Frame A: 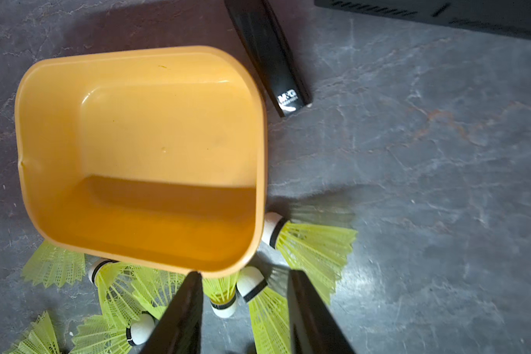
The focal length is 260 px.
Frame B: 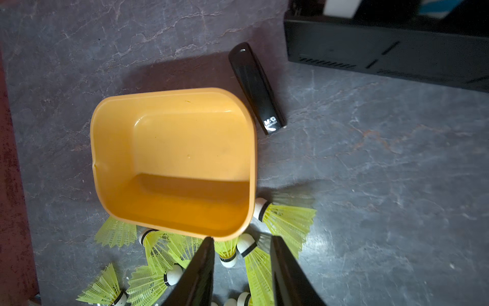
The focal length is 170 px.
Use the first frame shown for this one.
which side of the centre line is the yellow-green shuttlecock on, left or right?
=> left
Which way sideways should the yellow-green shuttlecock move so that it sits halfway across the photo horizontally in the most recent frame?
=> right
